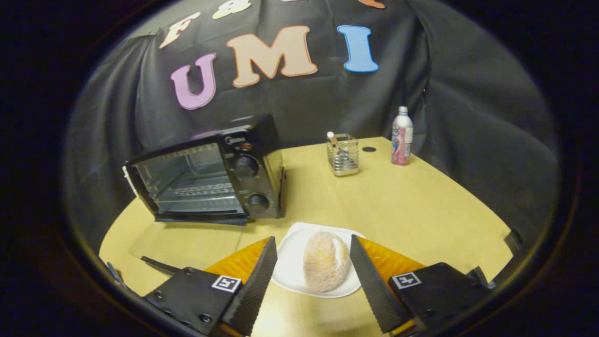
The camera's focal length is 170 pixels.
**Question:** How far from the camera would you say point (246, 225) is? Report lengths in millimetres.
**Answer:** Roughly 317 millimetres from the viewpoint.

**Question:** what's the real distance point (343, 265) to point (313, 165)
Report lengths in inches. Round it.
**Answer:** Somewhere around 16 inches.

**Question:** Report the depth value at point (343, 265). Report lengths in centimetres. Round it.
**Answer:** 17 centimetres, roughly.

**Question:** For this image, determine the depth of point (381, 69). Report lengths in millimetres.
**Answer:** Roughly 578 millimetres.

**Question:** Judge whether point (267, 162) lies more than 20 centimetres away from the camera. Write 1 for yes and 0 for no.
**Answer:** 1

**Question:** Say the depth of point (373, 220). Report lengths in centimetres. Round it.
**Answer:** Roughly 28 centimetres.

